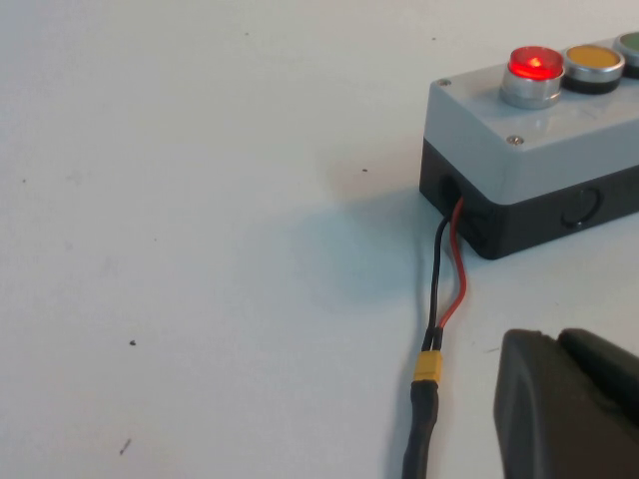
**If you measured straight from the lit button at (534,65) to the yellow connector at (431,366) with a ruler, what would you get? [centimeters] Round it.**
14

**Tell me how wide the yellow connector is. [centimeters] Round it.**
1

